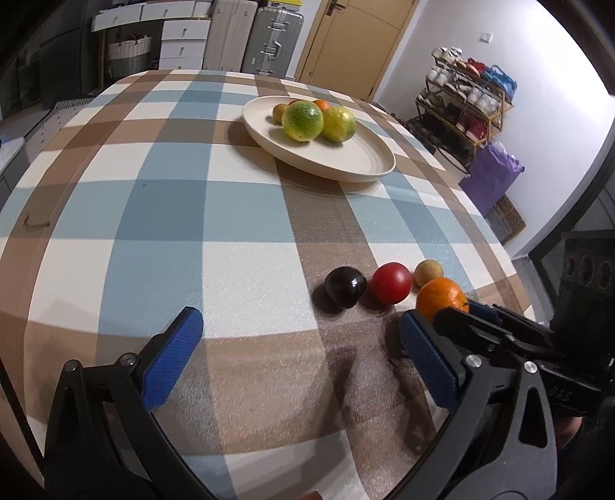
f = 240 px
Query: Not the pixel distance, the real one: how far is the spot at x=280, y=159 from the spot at x=395, y=265?
Result: 14.1 centimetres.
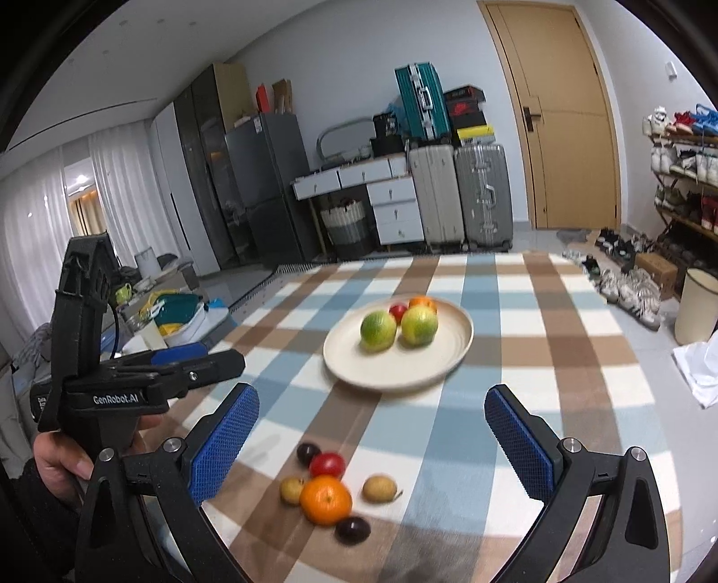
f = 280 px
Query: Not the pixel distance, the real one: how far is the spot at x=428, y=425 from the spot at x=522, y=493?
Result: 11.6 centimetres.
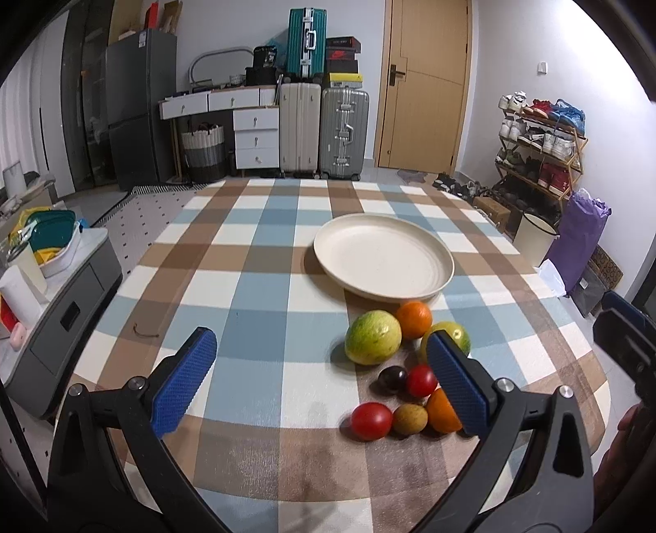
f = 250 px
Query: Not the pixel distance, the real one: how far is the spot at x=458, y=94 from the spot at x=122, y=162?
Result: 323.5 centimetres.
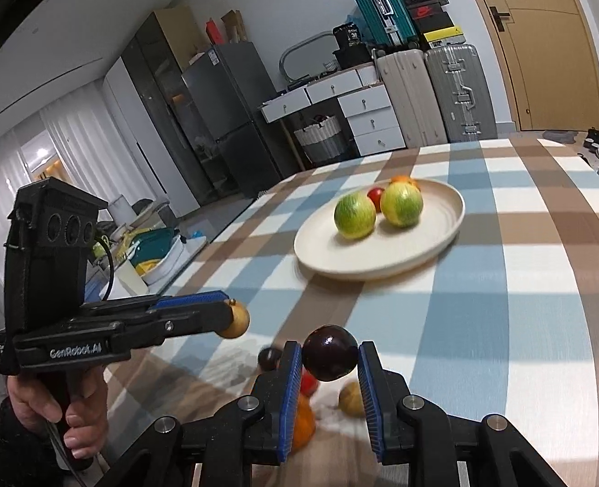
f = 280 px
Query: Not the pixel distance, the real one: how far is the spot at x=546, y=248 from the spot at x=306, y=74?
Result: 243.6 centimetres.
